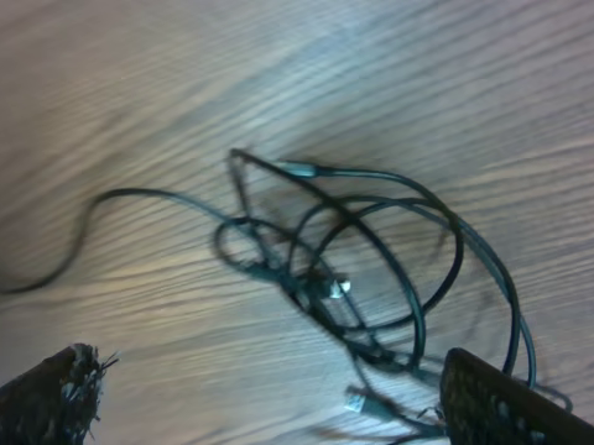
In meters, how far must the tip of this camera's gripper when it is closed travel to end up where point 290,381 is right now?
0.265

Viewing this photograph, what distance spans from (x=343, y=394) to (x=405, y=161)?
0.649 ft

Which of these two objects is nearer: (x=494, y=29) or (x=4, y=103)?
(x=494, y=29)

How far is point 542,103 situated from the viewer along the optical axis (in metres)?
0.275

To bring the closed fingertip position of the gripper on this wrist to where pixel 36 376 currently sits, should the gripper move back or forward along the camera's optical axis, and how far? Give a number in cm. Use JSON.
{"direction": "back", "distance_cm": 2.3}

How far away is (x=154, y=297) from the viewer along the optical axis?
334 millimetres

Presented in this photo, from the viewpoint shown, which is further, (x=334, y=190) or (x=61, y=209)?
(x=61, y=209)

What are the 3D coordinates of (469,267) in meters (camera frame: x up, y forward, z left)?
(-0.034, 0.304, -0.128)

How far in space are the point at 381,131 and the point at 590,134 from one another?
0.450 feet

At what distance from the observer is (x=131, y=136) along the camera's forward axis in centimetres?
30.5

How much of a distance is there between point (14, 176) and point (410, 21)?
12.99 inches

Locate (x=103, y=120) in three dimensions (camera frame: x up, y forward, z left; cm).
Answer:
(8.0, 30.4, 15.1)

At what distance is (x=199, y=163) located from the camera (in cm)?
30.5

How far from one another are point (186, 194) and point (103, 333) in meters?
0.152

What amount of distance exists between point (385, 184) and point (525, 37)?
129 mm

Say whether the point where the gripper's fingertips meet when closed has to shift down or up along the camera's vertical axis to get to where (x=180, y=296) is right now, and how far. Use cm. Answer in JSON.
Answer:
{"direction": "down", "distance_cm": 2.7}

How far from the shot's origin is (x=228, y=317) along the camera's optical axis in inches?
13.08

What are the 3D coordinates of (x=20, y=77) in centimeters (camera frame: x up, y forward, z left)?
(11.5, 30.2, 21.8)

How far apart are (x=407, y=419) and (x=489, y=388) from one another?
0.967 feet

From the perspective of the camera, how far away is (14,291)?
1.135 ft

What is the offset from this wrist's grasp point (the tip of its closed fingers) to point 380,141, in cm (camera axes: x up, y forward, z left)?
(9.2, 19.5, -6.4)

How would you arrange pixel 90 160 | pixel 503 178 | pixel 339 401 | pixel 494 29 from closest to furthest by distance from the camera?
pixel 494 29 → pixel 503 178 → pixel 90 160 → pixel 339 401

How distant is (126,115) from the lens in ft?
0.988

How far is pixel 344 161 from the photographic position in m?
0.295

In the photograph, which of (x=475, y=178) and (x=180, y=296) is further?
(x=180, y=296)

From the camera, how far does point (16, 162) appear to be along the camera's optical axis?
318mm

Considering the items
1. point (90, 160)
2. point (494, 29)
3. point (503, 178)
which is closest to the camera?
point (494, 29)
